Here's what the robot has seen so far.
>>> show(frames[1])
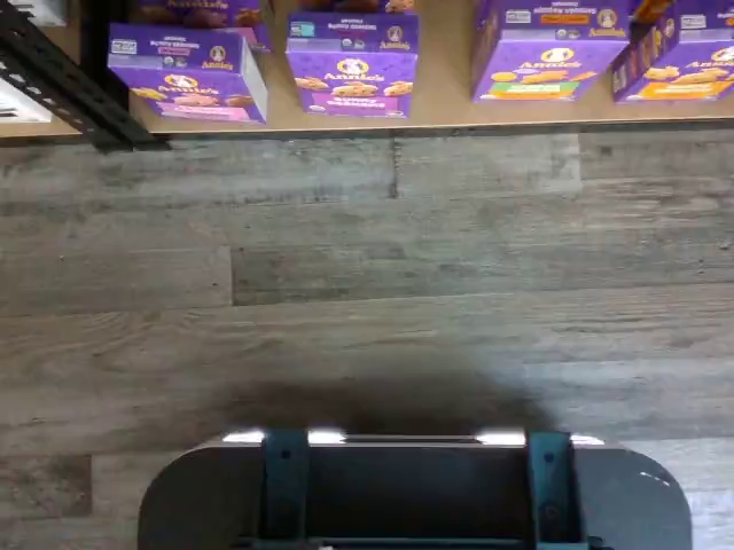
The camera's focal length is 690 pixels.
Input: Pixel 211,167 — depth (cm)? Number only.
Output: 99.2
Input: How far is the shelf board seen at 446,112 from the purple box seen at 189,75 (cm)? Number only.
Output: 35.1
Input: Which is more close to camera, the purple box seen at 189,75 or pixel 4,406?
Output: purple box seen at 189,75
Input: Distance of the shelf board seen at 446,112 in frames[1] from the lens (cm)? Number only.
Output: 92.9
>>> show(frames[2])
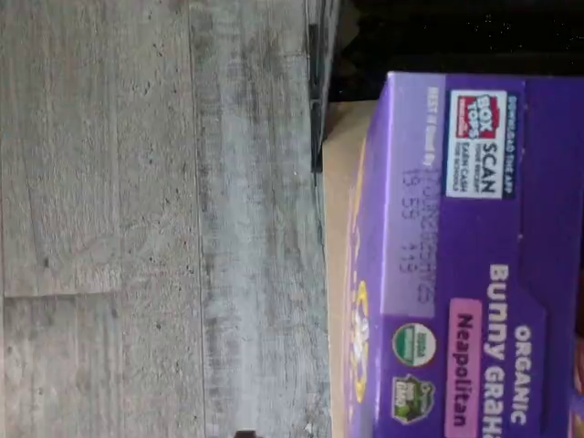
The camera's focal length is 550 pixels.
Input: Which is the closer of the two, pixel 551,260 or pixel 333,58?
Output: pixel 551,260
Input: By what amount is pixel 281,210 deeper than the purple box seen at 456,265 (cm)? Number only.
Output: 27.8
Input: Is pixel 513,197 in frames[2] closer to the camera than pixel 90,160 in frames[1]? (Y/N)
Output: Y
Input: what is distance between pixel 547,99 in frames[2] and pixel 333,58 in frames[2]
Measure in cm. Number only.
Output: 7.6
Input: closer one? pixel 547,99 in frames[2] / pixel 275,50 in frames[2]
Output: pixel 547,99 in frames[2]
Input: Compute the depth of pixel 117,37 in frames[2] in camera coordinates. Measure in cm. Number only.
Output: 40.7
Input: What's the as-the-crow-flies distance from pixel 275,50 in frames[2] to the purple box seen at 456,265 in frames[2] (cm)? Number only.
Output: 32.0
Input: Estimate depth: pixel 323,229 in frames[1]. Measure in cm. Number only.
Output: 98.3
